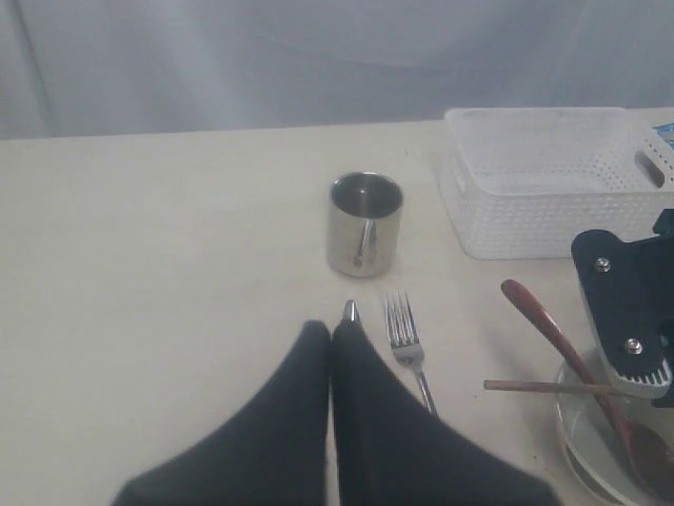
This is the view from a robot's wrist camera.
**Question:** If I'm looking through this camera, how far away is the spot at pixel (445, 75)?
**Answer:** 107.5 centimetres

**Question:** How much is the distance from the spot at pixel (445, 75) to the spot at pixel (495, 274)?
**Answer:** 67.8 centimetres

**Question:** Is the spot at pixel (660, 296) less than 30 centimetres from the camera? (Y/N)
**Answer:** Y

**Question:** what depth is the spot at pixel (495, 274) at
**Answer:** 50.7 centimetres

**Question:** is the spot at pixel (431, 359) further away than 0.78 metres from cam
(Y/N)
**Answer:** N

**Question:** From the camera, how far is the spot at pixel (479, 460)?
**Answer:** 6.2 centimetres

